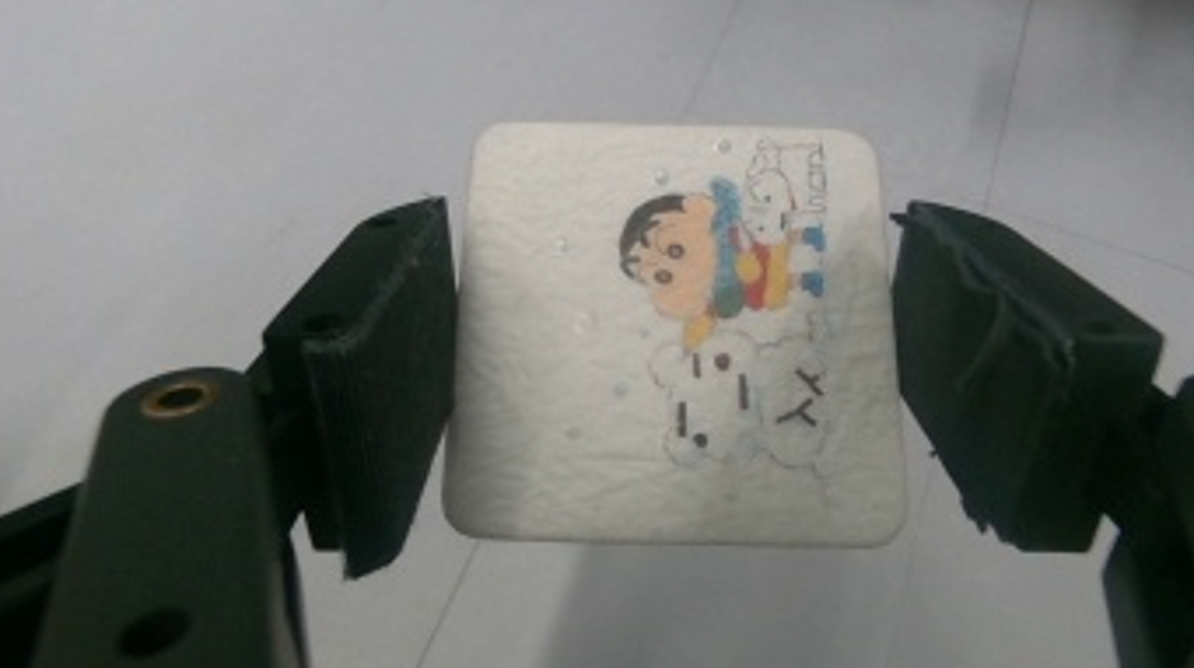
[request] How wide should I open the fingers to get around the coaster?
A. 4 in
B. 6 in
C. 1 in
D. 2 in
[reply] D
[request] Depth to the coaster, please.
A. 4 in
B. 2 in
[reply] A
